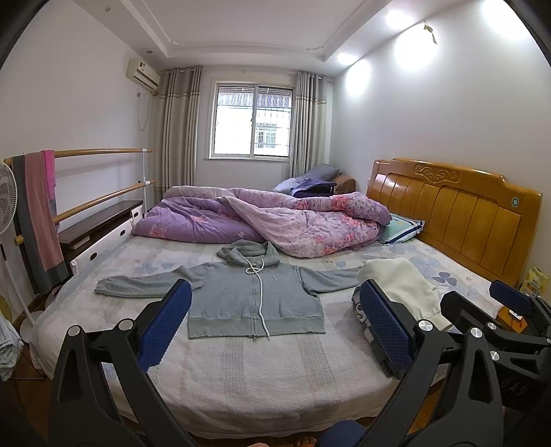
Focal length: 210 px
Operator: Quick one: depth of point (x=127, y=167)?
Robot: 2.394 metres.
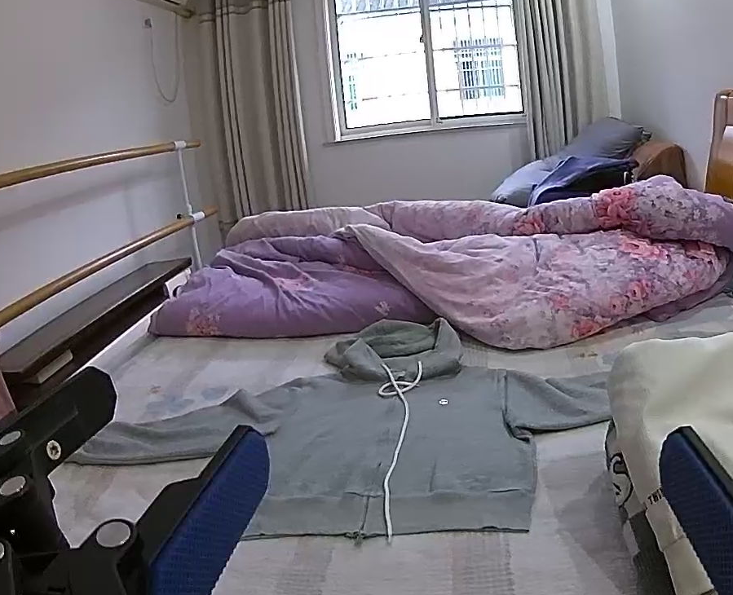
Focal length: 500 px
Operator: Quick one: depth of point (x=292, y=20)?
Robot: 3.225 metres.
